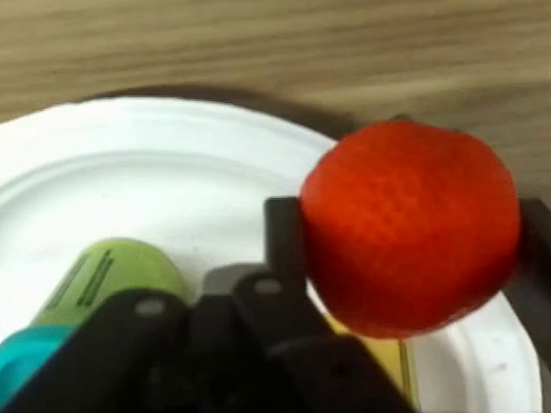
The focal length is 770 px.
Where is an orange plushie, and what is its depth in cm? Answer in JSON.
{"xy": [410, 202], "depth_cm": 14.1}
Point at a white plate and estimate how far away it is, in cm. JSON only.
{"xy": [157, 171], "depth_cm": 22.9}
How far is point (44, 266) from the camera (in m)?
0.26
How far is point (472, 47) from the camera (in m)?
0.20
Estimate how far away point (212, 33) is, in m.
0.21
